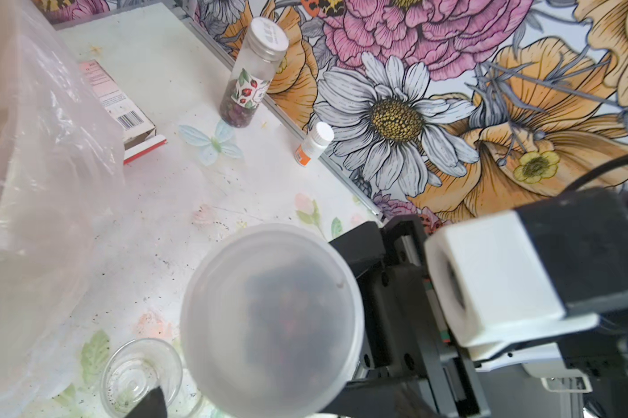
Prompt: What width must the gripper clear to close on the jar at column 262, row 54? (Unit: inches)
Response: Around 2.5 in.

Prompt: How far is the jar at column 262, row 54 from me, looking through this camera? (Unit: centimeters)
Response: Around 45.8 cm.

